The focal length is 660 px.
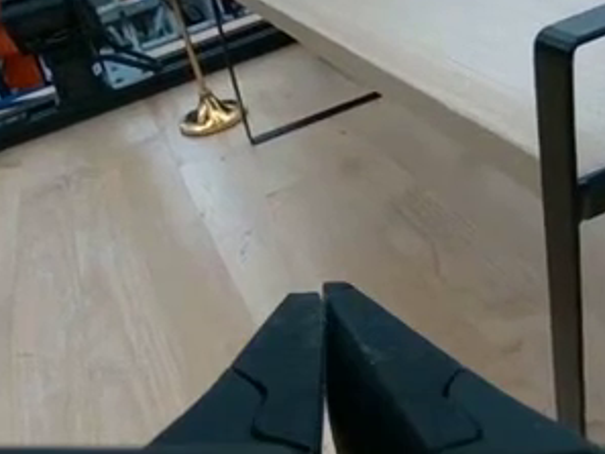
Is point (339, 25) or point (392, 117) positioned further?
point (392, 117)

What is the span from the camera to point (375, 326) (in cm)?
8.7

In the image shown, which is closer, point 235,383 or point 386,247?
point 235,383

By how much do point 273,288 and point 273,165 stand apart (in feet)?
0.501

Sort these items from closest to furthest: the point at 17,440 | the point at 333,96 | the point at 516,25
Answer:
the point at 516,25, the point at 17,440, the point at 333,96

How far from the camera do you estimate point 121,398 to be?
1.095 feet

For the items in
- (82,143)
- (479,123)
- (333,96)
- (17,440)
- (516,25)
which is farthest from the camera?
(82,143)

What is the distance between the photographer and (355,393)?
0.081m

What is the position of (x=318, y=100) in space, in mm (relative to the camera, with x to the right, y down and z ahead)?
(14, -115, 597)

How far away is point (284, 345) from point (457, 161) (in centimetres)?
39.0

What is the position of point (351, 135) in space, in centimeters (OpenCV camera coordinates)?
(3.8, -7.3, 52.1)

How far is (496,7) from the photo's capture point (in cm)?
24.3

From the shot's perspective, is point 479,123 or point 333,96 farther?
point 333,96

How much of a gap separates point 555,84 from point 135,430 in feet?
0.847

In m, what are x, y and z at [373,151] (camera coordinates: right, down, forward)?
(0.052, -0.056, 0.490)

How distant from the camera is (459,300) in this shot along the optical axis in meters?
0.338

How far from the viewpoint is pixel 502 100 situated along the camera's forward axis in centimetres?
17.6

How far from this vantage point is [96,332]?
0.384m

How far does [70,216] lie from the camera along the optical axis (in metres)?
0.519

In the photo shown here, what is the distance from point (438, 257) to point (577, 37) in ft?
0.829

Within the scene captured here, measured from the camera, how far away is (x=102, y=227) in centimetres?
49.2

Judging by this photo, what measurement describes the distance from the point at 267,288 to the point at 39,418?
0.461 ft

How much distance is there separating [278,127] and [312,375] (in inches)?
20.08
